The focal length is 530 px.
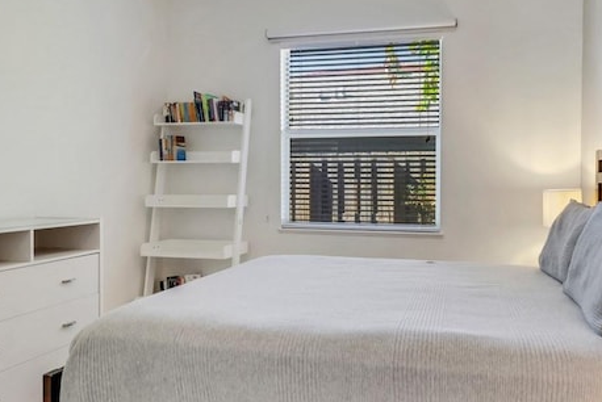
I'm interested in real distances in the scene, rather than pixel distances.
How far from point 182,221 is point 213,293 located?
229 centimetres

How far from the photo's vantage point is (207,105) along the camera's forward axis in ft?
12.3

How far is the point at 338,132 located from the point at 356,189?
437mm

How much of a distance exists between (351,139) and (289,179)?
54 centimetres

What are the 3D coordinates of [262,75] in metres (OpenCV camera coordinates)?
(-0.28, -0.91, 3.89)

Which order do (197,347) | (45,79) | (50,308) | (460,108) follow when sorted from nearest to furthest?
(197,347), (50,308), (45,79), (460,108)

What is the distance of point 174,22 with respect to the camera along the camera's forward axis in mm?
4103

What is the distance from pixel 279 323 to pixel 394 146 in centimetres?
246

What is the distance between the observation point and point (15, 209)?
2.72m

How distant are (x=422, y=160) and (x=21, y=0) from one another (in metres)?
2.52

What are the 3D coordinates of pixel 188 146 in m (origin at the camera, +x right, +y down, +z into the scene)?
(-0.85, -0.41, 4.08)

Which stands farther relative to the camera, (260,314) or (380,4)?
(380,4)

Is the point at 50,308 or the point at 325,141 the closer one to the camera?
the point at 50,308

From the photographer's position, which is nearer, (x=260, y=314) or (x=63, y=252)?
(x=260, y=314)

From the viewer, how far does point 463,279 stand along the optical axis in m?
2.19

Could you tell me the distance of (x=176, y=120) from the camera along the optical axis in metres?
3.86

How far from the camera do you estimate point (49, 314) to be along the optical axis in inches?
93.1

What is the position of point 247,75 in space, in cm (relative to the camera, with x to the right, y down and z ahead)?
(-39, -92, 393)

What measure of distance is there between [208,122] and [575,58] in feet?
7.99

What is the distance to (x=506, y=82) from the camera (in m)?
3.41

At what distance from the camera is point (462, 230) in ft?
11.5

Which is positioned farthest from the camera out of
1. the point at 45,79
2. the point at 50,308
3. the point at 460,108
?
the point at 460,108

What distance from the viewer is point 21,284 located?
7.29ft
